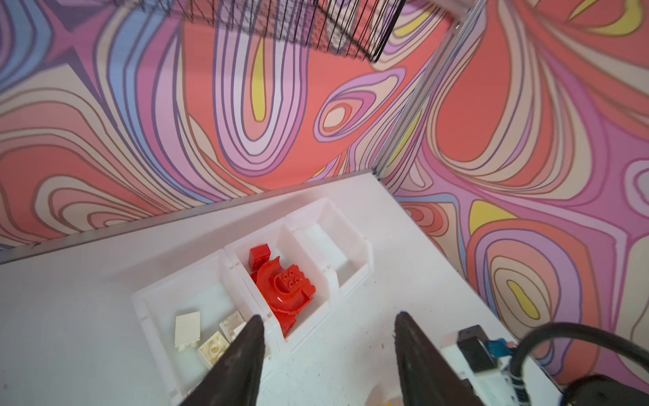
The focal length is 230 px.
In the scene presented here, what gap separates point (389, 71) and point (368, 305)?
510 mm

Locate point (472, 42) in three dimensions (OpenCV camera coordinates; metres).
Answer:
(0.344, -0.347, 0.536)

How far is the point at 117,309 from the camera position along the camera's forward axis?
0.34 meters

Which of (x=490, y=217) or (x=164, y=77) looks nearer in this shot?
(x=164, y=77)

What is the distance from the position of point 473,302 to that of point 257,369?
643 millimetres

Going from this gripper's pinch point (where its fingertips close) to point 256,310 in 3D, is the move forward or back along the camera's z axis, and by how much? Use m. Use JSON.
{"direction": "forward", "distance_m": 0.227}

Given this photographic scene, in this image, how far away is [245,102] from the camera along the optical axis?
16.36 inches

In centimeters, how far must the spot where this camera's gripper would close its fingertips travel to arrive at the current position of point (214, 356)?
31.4

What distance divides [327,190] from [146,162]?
40.9 centimetres

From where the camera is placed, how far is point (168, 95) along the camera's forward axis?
13.53 inches

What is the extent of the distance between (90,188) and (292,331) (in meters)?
0.40

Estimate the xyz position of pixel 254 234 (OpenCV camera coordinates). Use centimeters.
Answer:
(-12.7, 5.7, 39.7)

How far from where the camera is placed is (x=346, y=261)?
515 mm

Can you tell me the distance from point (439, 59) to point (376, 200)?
0.39 metres

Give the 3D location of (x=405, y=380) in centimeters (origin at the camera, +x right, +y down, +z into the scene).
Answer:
(2.9, 6.2, 8.3)

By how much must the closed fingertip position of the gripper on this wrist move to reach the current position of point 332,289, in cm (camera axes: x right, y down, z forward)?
(1.2, 9.7, 30.4)

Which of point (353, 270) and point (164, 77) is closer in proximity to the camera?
point (164, 77)

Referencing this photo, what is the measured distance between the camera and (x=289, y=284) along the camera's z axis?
39.0 centimetres

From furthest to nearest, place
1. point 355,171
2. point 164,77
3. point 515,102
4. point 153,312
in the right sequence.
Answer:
point 355,171, point 515,102, point 164,77, point 153,312

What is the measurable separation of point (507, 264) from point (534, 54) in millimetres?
444

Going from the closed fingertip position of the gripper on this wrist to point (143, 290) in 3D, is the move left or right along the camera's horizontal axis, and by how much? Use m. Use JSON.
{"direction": "left", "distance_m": 0.238}

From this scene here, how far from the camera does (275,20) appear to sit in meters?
0.35

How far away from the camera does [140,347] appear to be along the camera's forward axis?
1.044 feet

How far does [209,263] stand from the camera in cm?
34.9

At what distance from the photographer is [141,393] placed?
29.2 cm

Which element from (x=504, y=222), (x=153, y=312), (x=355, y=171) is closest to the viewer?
(x=153, y=312)

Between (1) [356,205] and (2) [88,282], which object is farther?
(1) [356,205]
